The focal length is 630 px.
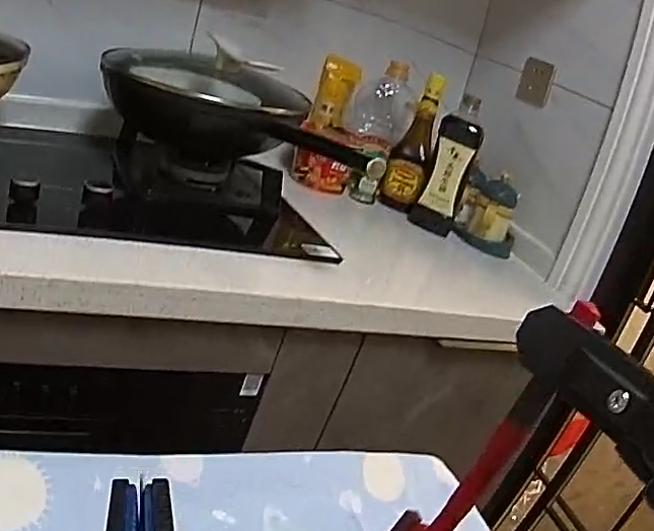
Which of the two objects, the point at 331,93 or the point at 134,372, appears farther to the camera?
the point at 331,93

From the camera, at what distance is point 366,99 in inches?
50.08

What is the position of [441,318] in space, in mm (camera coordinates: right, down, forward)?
(160, 69, 850)

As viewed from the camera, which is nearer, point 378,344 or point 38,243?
point 38,243

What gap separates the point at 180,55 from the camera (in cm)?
88.7

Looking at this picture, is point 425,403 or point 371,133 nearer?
point 425,403

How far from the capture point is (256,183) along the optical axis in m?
1.005

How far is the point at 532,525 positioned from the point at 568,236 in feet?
1.879

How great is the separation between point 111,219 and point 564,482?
977 mm

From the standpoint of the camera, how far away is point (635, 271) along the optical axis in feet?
3.534

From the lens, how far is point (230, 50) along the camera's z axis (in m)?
0.837

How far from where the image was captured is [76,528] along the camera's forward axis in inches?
14.91

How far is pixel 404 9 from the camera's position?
127.1 centimetres

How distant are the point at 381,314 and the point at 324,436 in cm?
21.8

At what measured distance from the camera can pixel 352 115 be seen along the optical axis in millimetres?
1281

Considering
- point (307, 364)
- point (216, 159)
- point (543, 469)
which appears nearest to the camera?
point (307, 364)

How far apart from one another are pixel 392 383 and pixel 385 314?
13.9 centimetres

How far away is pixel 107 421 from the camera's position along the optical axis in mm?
710

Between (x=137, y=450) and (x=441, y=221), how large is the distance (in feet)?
2.302

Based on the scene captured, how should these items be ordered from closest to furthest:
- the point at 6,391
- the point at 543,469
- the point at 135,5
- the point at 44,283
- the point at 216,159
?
the point at 44,283 → the point at 6,391 → the point at 216,159 → the point at 135,5 → the point at 543,469

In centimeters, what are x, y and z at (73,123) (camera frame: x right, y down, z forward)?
(-44.6, -26.9, 105.0)

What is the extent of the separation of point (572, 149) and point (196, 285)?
0.832 metres

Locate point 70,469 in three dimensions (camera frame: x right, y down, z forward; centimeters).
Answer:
(-18.3, 14.9, 40.9)
